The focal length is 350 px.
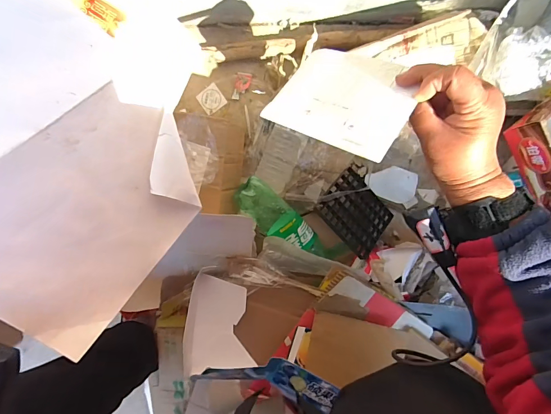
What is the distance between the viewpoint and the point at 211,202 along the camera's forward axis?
0.567 metres

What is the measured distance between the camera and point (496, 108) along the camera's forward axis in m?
0.298

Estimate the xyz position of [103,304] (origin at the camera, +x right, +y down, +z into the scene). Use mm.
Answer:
(-150, 85, 303)

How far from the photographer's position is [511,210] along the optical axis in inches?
12.45

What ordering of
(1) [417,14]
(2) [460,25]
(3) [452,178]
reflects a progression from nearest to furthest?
(3) [452,178] → (2) [460,25] → (1) [417,14]

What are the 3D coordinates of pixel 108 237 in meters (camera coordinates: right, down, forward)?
(-0.146, 0.026, 0.304)

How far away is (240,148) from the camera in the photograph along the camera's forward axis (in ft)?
1.983

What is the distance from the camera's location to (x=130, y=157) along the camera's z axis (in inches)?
12.29

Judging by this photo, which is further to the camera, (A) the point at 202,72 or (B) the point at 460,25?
(A) the point at 202,72

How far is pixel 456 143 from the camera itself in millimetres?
310

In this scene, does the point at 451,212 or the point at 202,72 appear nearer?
the point at 451,212

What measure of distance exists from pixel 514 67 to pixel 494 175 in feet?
0.964

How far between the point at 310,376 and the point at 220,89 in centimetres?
53.2

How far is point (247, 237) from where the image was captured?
58.4cm

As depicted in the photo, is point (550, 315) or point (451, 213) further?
point (451, 213)

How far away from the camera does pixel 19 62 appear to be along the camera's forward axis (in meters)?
0.281

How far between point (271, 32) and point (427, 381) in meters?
0.624

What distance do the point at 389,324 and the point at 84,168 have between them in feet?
1.662

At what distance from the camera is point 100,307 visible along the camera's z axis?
302mm

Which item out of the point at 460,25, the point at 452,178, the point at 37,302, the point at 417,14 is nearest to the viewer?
the point at 37,302

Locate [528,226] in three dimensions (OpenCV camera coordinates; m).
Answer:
(0.222, 0.018, 0.306)

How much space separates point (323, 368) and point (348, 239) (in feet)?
0.715

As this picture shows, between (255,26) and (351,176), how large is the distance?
34.2 cm
